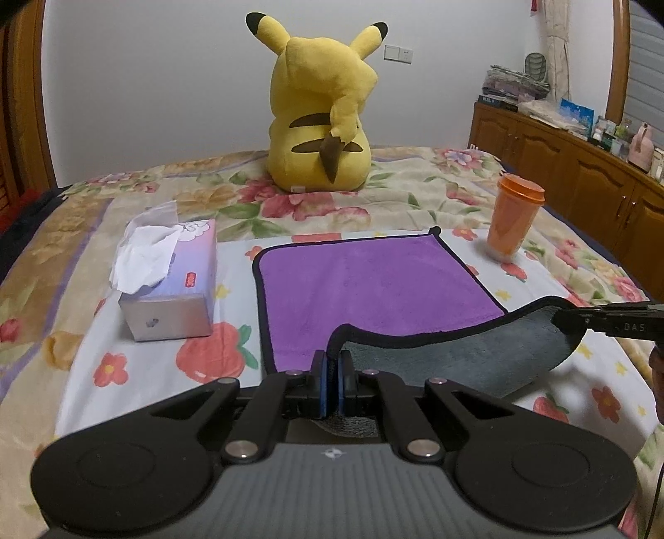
The estimated depth of the tissue box at (170, 286) from the camera is 0.26 meters.
Comparing how far the purple towel at (365, 286) and the surface at (158, 169) are from the camera, the nearer is the purple towel at (365, 286).
The camera is separated from the yellow plush toy at (320, 116) by 0.57 meters.
